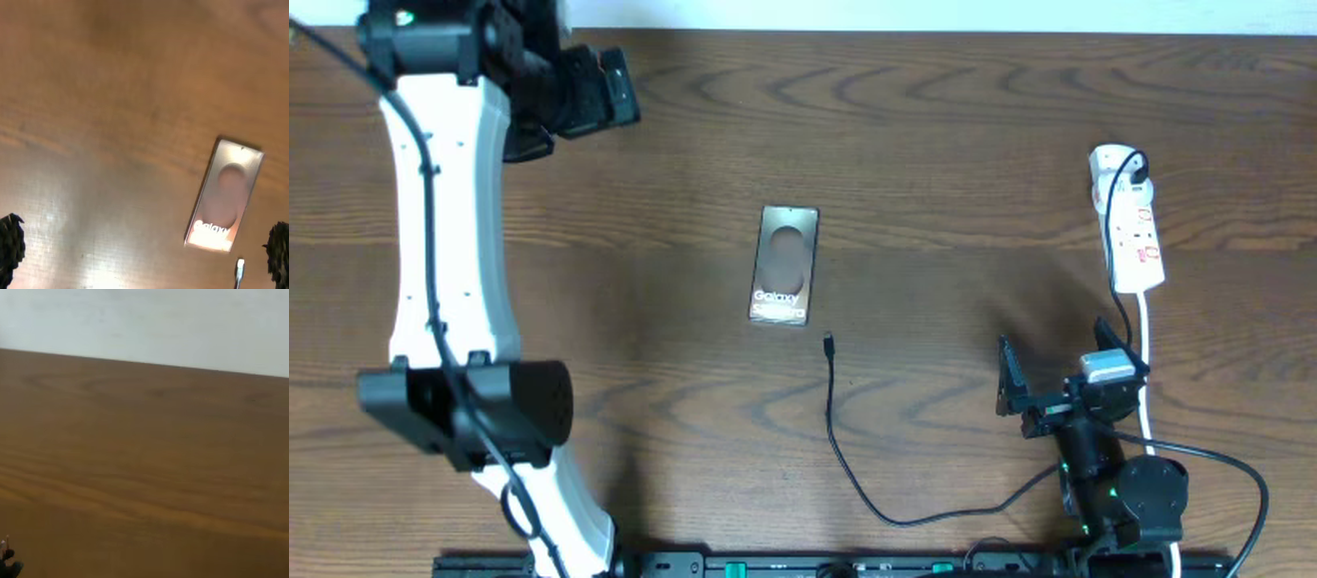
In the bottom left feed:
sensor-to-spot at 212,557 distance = 29.2 cm
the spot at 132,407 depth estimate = 49.5 cm
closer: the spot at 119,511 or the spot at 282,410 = The spot at 119,511
